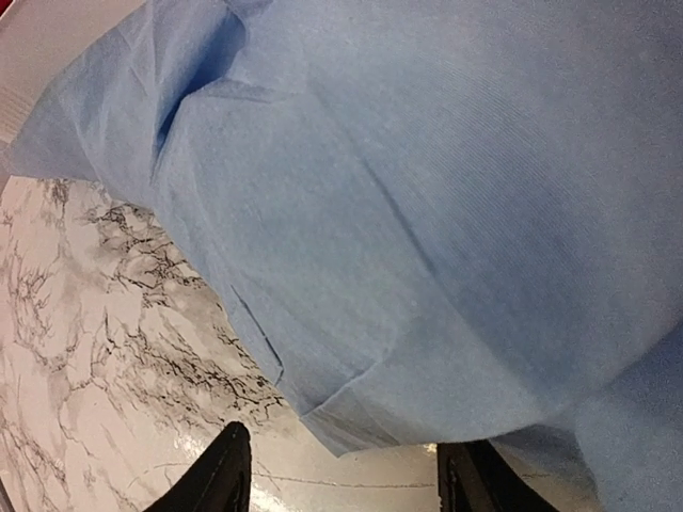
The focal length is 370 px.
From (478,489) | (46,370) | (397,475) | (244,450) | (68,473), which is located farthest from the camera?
(46,370)

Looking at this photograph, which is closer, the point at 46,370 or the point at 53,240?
the point at 46,370

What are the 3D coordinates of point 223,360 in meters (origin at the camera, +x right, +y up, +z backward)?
(-0.050, -0.049, -0.160)

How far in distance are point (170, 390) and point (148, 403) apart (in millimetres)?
19

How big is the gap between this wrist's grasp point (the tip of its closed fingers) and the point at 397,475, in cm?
4.2

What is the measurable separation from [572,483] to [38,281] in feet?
1.333

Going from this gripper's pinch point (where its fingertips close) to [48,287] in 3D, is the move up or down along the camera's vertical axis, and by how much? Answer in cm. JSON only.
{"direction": "up", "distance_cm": 2.2}

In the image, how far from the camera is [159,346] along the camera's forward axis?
0.179 metres

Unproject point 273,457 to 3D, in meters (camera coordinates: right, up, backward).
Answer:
(-0.024, -0.084, -0.135)

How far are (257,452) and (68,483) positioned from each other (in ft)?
0.576

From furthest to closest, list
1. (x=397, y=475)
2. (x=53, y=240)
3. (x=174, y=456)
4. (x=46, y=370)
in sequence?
1. (x=53, y=240)
2. (x=46, y=370)
3. (x=174, y=456)
4. (x=397, y=475)

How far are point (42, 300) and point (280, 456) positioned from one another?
27.1cm

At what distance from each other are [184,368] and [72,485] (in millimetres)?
149

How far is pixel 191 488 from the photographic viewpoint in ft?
0.198

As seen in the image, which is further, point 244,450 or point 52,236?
point 52,236

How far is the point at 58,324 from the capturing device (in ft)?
0.759

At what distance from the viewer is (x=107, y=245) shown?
9.10 inches

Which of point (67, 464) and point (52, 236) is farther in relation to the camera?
point (52, 236)

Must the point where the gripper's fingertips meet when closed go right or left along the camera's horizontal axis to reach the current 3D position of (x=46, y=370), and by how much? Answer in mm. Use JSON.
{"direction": "left", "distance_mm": 230}

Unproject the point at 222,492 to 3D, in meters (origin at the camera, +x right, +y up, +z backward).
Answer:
(-0.023, -0.050, -0.063)

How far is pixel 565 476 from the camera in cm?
9.2

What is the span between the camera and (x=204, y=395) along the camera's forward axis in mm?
158

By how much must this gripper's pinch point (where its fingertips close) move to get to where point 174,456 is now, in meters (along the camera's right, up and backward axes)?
(-0.080, -0.049, -0.059)

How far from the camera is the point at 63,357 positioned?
0.216m

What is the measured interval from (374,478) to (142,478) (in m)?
0.130

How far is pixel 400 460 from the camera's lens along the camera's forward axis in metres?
0.117

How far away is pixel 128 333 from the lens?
193 millimetres
